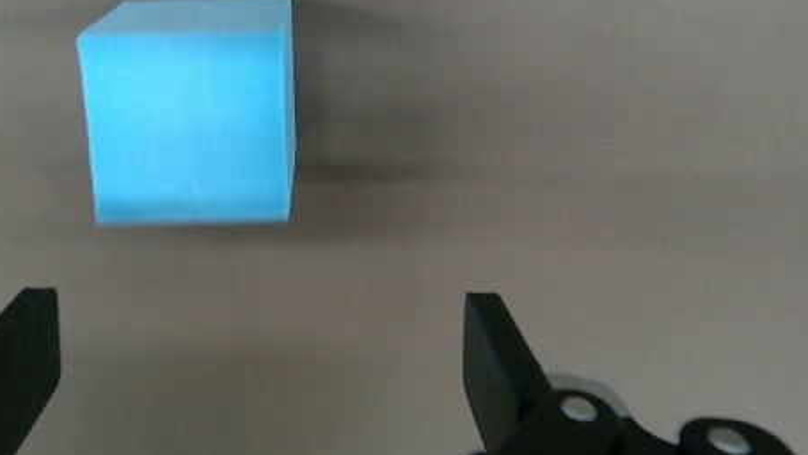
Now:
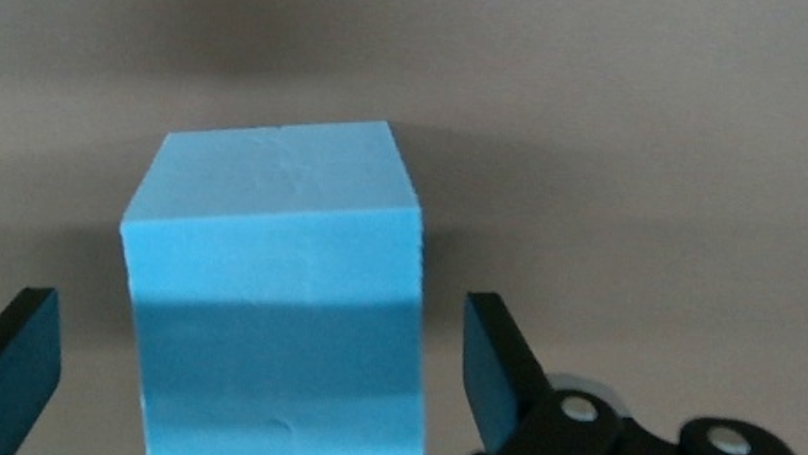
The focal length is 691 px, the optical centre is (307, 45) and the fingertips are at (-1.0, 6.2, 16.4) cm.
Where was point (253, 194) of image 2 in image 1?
[173, 25]
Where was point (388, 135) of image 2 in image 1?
[287, 2]
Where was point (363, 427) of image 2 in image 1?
[246, 192]
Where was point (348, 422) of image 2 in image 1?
[236, 187]
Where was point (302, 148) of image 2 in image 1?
[220, 6]
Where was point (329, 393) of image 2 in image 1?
[222, 164]
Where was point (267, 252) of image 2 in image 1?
[178, 59]
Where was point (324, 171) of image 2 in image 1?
[229, 17]
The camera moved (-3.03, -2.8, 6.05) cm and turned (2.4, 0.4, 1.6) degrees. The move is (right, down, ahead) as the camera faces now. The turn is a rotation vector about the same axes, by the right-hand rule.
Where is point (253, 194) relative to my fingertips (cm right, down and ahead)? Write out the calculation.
In image 1: (173, 25)
Lens distortion: small
With the camera's turn undone = (173, 25) rotated by (-2.4, -0.4, -1.6) degrees = (168, 58)
Disparity in y = 58 − 194 = -136 px
Pixels from centre = 58 − 45 = 13 px
Depth = (focal length × move down − pixels from centre × move ahead) ÷ disparity = (691 × (-2.8) − 13 × 6.05) ÷ (-136) = (-1934.8 − 78.65) ÷ (-136) = -2013.45 ÷ (-136) = 14.8 cm
Right of the camera = (x − centre x) × depth ÷ focal length = (253 − 307) × 14.8 ÷ 691 = -1.2 cm
Down from the camera = (y − centre y) × depth ÷ focal length = (194 − 45) × 14.8 ÷ 691 = 3.2 cm
Offset = (right, down, depth) − fingertips = (-1.2, 3.2, 14.8) − (-1.0, 6.2, 16.4) = (-0.2, -3.0, -1.6) cm
Between the fingers? no
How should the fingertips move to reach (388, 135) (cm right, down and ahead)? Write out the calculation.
In image 1: (287, 2)
Lens distortion: small
With the camera's turn undone = (287, 2) rotated by (-2.4, -0.4, -1.6) degrees = (281, 32)
Disparity in x = 281 − 388 = -107 px
Pixels from centre = 281 − 307 = -26 px
Depth = (focal length × move right − pixels from centre × move ahead) ÷ disparity = (691 × (-3.03) − (-26) × 6.05) ÷ (-107) = (-2093.73 − (-157.3)) ÷ (-107) = -1936.43 ÷ (-107) = 18.1 cm
Right of the camera = (x − centre x) × depth ÷ focal length = (388 − 307) × 18.1 ÷ 691 = 2.1 cm
Down from the camera = (y − centre y) × depth ÷ focal length = (135 − 45) × 18.1 ÷ 691 = 2.4 cm
Offset = (right, down, depth) − fingertips = (2.1, 2.4, 18.1) − (-1.0, 6.2, 16.4) = (3.1, -3.8, 1.7) cm
Between the fingers? no
